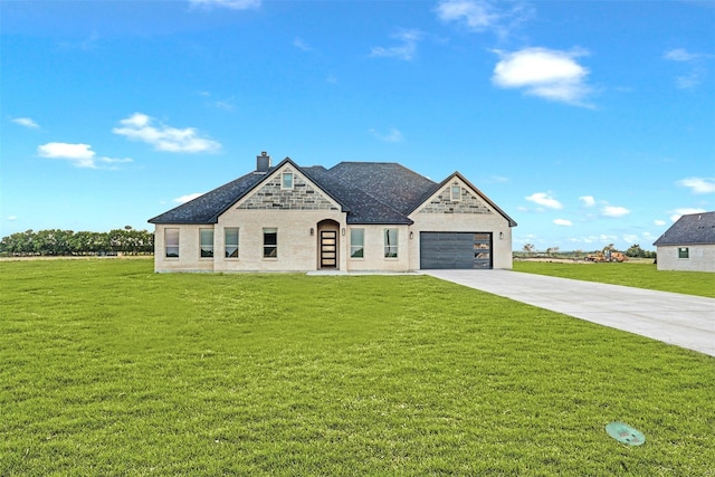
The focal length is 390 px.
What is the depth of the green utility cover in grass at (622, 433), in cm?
374.6
